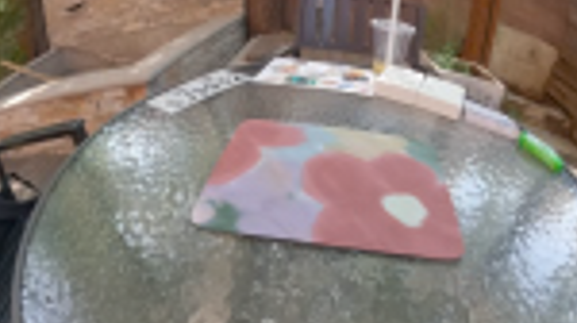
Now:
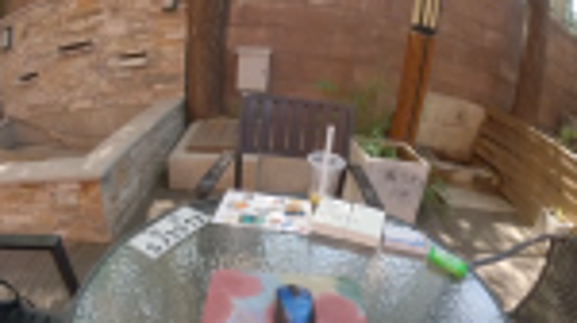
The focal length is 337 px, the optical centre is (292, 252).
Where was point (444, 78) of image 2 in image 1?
[515, 13]
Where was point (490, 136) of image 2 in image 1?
[563, 78]
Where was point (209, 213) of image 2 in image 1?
[250, 74]
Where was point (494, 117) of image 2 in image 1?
[566, 59]
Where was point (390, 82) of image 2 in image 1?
[461, 9]
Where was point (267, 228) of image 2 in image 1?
[319, 89]
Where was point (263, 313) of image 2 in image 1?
[301, 165]
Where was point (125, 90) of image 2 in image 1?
[179, 9]
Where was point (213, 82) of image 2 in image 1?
out of view
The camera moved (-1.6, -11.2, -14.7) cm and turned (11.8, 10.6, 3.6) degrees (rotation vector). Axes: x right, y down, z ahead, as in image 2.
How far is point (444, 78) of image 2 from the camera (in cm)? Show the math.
Same point in image 1: (515, 13)
Lens distortion: too large to triangulate
Depth: about 307.9 cm
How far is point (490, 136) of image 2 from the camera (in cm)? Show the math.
Same point in image 1: (563, 78)
Lens distortion: too large to triangulate
Depth: about 312.7 cm
